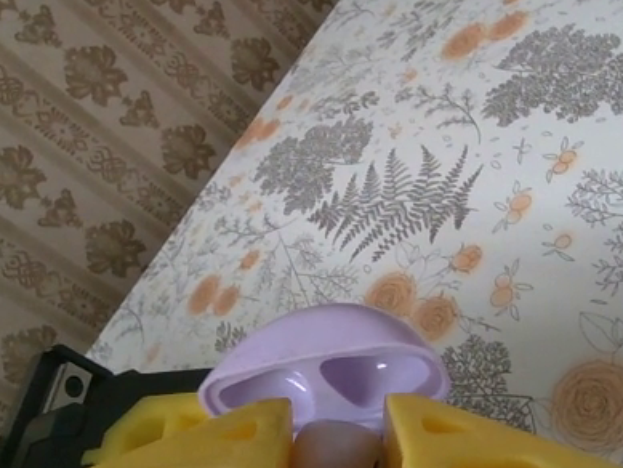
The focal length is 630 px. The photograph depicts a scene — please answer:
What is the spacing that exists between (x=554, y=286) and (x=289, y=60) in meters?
0.580

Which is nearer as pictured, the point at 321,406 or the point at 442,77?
the point at 321,406

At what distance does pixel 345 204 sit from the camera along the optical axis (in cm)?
48.0

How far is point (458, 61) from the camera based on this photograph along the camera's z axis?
1.596 ft

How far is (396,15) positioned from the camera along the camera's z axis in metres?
0.616

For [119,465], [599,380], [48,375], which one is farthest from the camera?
[599,380]

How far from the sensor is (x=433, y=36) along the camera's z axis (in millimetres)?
538

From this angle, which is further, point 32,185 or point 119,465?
point 32,185

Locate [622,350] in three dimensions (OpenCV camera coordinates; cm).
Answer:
(13.4, 5.0, 26.7)

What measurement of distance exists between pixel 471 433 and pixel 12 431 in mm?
135

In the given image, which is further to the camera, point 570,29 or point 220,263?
point 220,263

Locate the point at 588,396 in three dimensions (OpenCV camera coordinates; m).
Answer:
(0.118, 0.069, 0.267)

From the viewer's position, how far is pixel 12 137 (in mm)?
652

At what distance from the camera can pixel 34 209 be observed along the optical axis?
2.217 feet

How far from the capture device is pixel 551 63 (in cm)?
40.6

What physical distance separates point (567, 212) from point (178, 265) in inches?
15.72

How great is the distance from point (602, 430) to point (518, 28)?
0.312 metres

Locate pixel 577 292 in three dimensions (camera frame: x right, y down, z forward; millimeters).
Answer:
(127, 28, 298)

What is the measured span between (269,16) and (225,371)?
0.733m

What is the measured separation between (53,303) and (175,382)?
1.983 ft

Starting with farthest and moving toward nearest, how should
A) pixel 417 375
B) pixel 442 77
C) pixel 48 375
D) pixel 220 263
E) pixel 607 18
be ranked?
1. pixel 220 263
2. pixel 442 77
3. pixel 607 18
4. pixel 48 375
5. pixel 417 375

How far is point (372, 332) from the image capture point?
11.3cm

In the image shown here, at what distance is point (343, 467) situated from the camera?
88 mm
